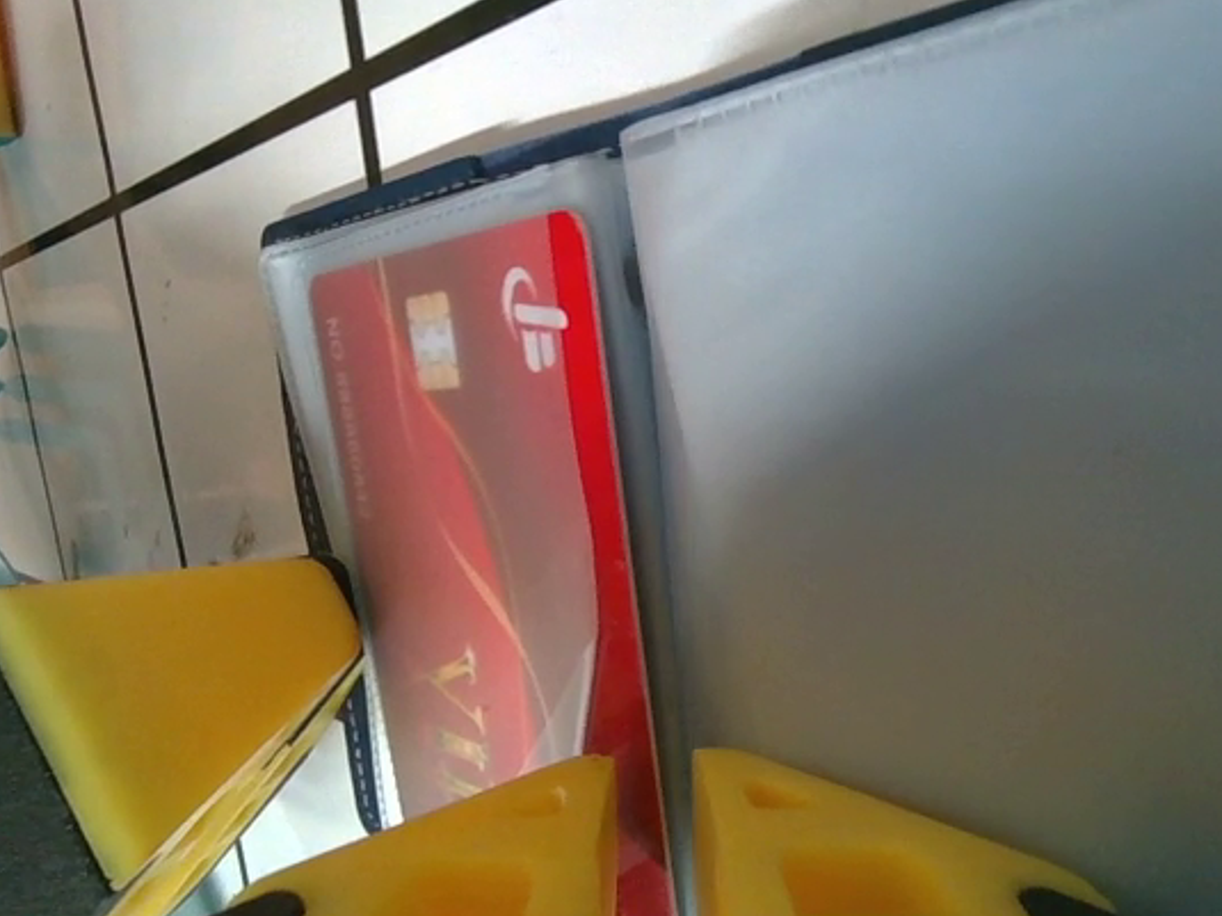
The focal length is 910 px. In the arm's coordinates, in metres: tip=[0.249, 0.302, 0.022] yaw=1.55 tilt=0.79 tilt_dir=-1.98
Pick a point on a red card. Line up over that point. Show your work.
Red card: at (489, 528)
Going straight down, the gripper lands at: (656, 799)
Error right in the image ≈ -0.022 m
Error up in the image ≈ 0.026 m
Image right, in the arm's axes = (cos(yaw), sin(yaw)) = (cos(1.55), sin(1.55)) = (0.021, 1.000)
Image up, in the arm's axes = (-sin(yaw), cos(yaw)) = (-1.000, 0.021)
Move = error right × image right + error up × image up = -0.022 × (0.021, 1.000) + 0.026 × (-1.000, 0.021) = (-0.026, -0.021) m
Goal = tip + move = (0.249, 0.302) + (-0.026, -0.021) = (0.223, 0.281) m
Length of the move = √((-0.026)² + (-0.021)²) = 0.033 m
Lined up before the move (within 0.02 m)? 0.033 ≥ 0.02, so no
